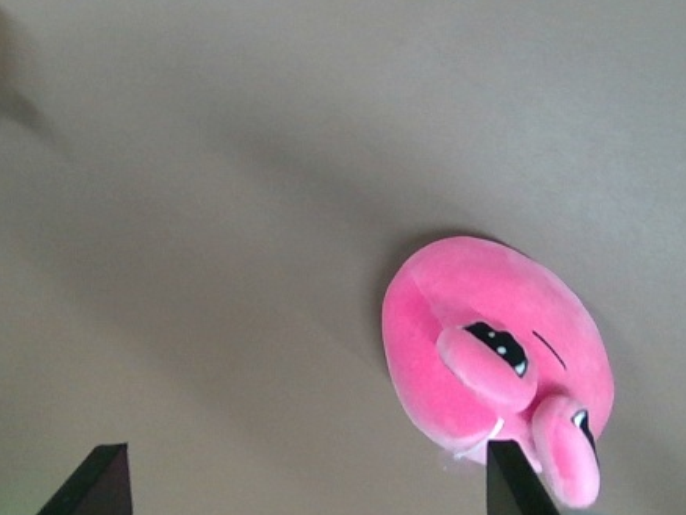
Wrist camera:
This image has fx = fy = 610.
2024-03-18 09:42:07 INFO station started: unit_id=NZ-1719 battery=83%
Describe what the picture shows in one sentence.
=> A pink plush toy with black-and-white eye-like patches lies on a plain greyish-beige surface, with dark gripper tips at the bottom edge.
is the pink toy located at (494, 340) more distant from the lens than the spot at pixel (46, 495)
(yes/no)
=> no
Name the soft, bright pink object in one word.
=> Plush
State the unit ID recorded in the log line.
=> NZ-1719
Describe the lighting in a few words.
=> Dim, with soft shadows
